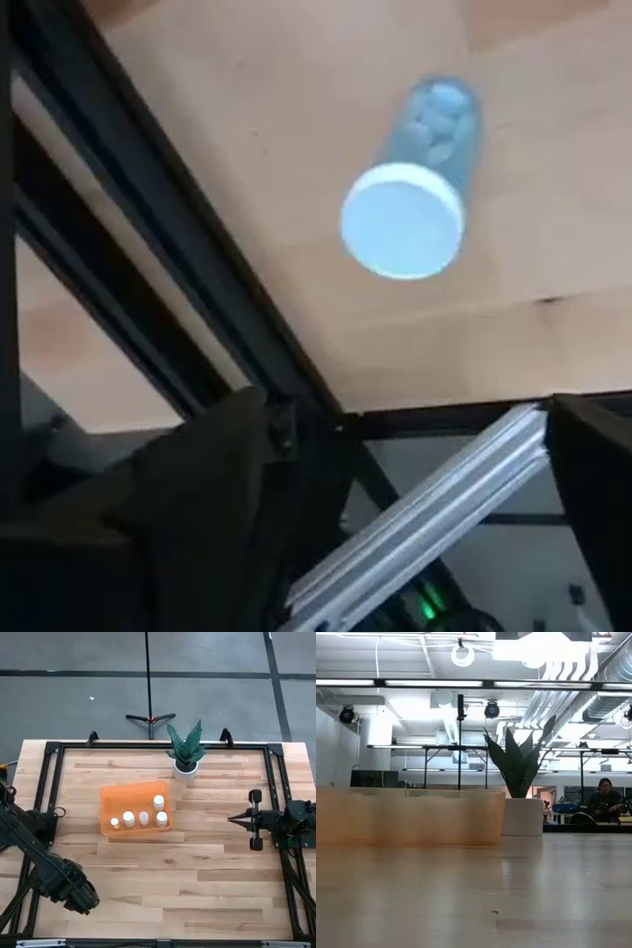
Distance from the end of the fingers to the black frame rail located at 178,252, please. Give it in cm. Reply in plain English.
13.3 cm, roughly.
